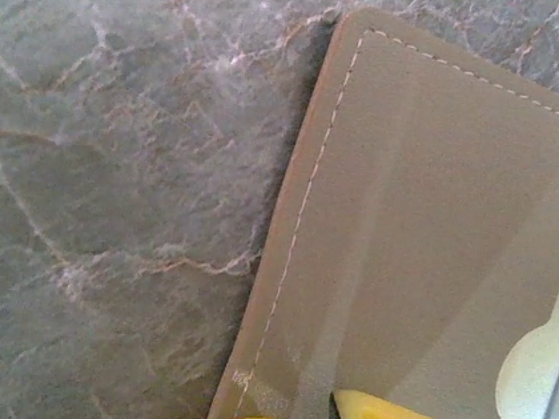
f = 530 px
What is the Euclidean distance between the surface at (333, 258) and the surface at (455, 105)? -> around 0.04 m
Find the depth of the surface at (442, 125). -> around 0.09 m
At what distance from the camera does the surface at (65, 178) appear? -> around 0.08 m
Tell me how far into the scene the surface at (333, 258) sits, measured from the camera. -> around 0.09 m
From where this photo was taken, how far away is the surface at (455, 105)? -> around 0.09 m
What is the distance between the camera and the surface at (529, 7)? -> around 0.10 m
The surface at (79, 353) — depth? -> around 0.08 m
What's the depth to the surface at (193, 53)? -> around 0.08 m
